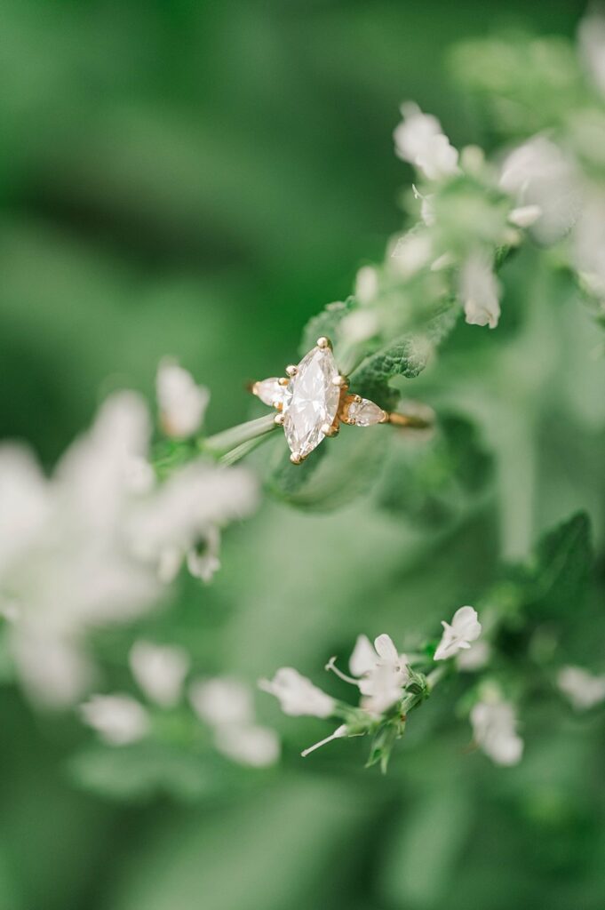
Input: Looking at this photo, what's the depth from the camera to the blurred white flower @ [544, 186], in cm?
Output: around 12.4 centimeters
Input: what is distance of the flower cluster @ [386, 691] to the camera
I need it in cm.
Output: around 12.2 centimeters
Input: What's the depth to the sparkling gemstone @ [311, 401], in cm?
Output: around 12.6 centimeters
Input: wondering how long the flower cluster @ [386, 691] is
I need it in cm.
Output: around 2.0 centimeters
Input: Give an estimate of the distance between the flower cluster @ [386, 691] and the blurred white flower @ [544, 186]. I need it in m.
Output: around 0.043 meters
